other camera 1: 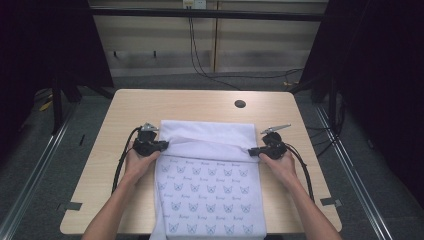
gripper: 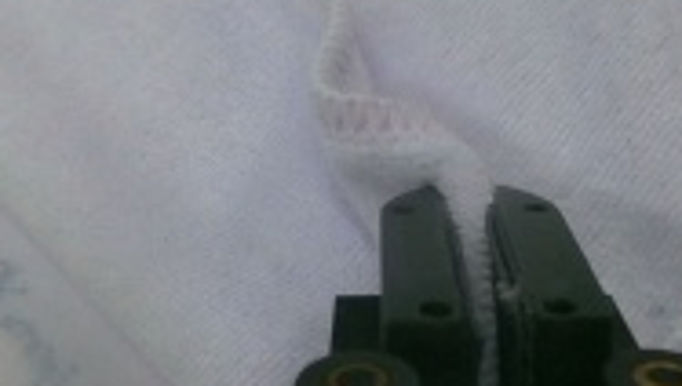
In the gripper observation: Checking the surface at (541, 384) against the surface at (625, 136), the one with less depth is the surface at (541, 384).
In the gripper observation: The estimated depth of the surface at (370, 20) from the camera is 14.6 centimetres.
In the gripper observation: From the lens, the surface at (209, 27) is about 16.2 centimetres away.
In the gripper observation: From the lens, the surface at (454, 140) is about 11.6 centimetres away.
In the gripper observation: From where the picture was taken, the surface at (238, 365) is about 12.0 centimetres away.
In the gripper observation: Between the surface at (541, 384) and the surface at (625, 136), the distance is 4.8 centimetres.
